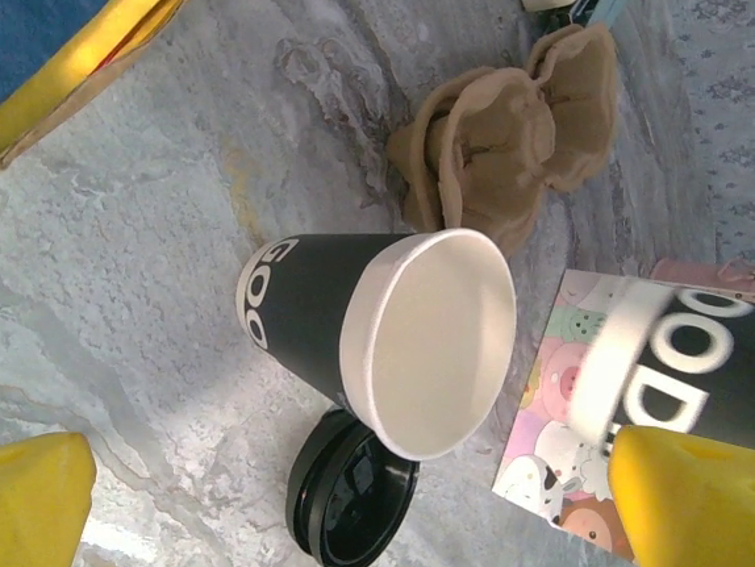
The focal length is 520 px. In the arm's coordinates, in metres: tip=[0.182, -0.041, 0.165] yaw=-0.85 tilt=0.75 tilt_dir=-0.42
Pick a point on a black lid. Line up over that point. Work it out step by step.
Black lid: at (350, 487)
Spot straight below the gripper: (98, 302)
Gap right in the image ≈ 0.127 m
Gap up in the image ≈ -0.129 m
Image right, in the arm's axes = (cos(yaw), sin(yaw)) = (cos(-0.85), sin(-0.85)) = (0.660, -0.751)
Image up, in the arm's axes = (-sin(yaw), cos(yaw)) = (0.751, 0.660)
Move = gap right · image right + gap up · image up = 0.127 · (0.660, -0.751) + (-0.129) · (0.751, 0.660) = (-0.013, -0.181) m
Goal = tip + move = (0.182, -0.041) + (-0.013, -0.181) = (0.169, -0.222) m
Length of the move = √((-0.013)² + (-0.181)²) = 0.181 m
Lined up before moving (within 0.02 m)? 0.181 ≥ 0.02, so no
